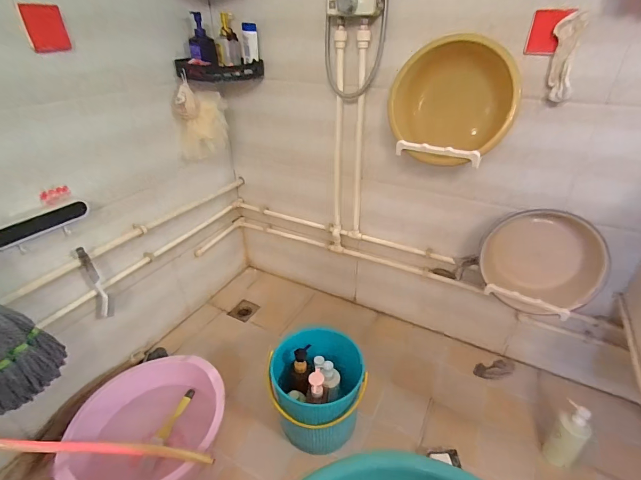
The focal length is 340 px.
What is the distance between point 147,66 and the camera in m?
1.062

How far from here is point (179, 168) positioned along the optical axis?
1280mm

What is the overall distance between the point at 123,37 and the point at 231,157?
565 mm

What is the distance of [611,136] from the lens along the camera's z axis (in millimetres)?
819

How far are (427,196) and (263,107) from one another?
700 mm

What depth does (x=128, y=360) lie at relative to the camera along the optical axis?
3.978 ft

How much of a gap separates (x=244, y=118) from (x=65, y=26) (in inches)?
24.09

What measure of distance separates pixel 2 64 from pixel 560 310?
57.40 inches

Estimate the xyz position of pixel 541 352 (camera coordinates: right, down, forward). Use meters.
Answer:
(0.746, 0.380, 1.155)

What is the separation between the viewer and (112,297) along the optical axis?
1.072 metres

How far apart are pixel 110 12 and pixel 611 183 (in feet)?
4.559

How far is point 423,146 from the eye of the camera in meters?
0.862

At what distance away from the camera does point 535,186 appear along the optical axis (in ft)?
3.065

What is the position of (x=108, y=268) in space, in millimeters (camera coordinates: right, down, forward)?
(-633, 84, 1033)

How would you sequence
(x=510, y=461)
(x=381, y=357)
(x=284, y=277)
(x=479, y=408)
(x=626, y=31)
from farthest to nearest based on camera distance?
(x=284, y=277), (x=381, y=357), (x=479, y=408), (x=510, y=461), (x=626, y=31)

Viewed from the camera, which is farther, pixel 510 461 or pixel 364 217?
pixel 364 217

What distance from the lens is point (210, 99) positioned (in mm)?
1200

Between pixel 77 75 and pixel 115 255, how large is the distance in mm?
501

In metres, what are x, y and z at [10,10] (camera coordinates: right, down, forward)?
(-0.675, -0.500, 0.750)

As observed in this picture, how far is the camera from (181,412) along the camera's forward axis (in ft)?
3.378

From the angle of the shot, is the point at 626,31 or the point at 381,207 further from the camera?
the point at 381,207

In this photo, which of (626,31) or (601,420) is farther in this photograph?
(601,420)

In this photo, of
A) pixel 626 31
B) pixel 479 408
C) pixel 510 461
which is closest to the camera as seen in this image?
pixel 626 31
